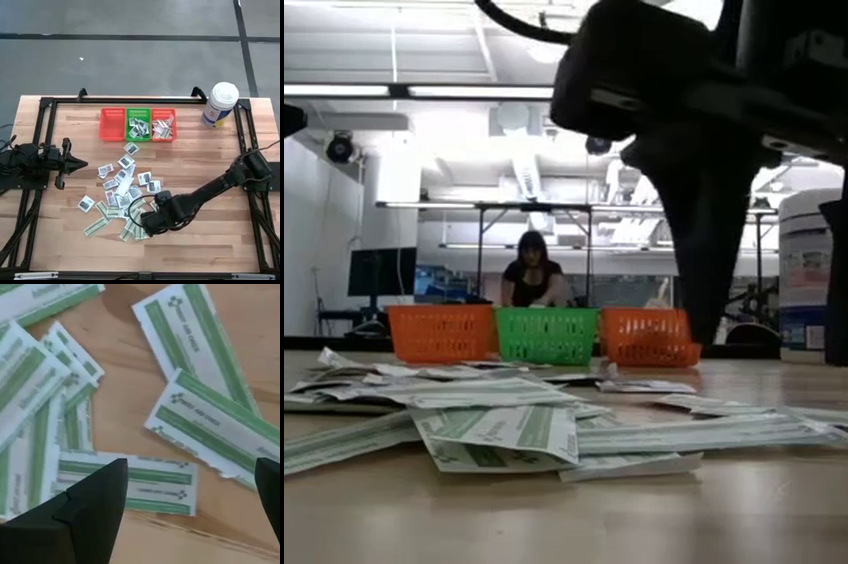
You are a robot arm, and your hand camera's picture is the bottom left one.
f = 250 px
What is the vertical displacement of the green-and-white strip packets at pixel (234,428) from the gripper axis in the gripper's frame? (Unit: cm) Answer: up 0.8
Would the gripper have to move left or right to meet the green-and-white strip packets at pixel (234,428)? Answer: right
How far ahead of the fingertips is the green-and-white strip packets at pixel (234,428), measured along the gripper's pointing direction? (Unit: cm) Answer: 2.5
